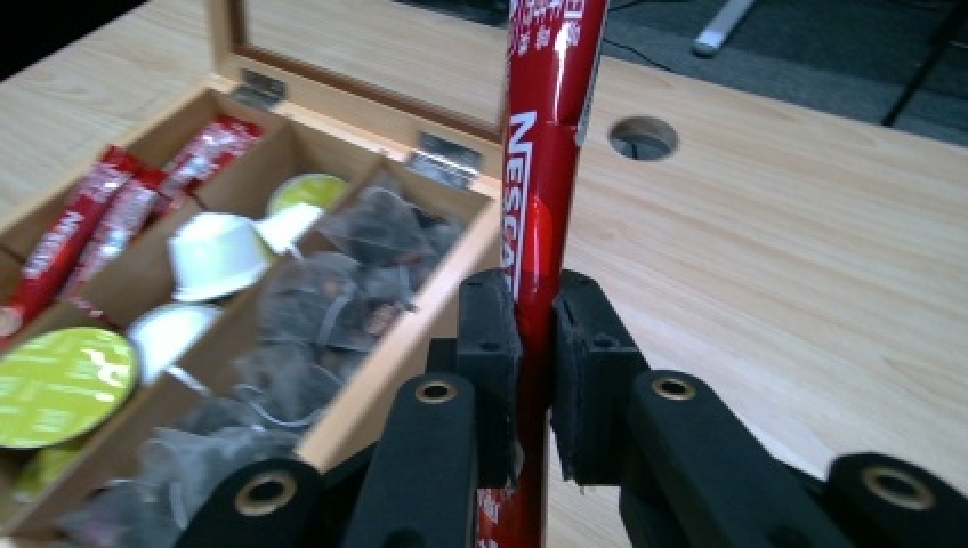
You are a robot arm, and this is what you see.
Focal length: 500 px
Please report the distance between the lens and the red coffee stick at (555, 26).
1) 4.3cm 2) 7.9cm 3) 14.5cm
2)
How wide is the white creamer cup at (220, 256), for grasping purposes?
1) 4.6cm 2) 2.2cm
1)
